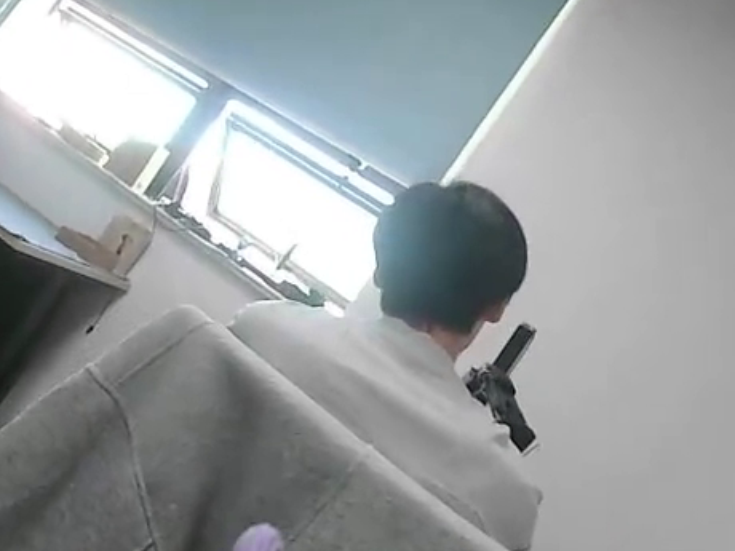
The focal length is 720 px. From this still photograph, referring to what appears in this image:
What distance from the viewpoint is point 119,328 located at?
2.131 metres

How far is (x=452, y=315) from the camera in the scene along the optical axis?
739 mm

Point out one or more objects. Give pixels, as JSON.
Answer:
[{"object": "grey-blue blind", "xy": [333, 5]}]

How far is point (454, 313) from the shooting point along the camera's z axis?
2.423 ft

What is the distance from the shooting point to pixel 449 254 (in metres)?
0.726

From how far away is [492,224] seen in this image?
0.733 meters
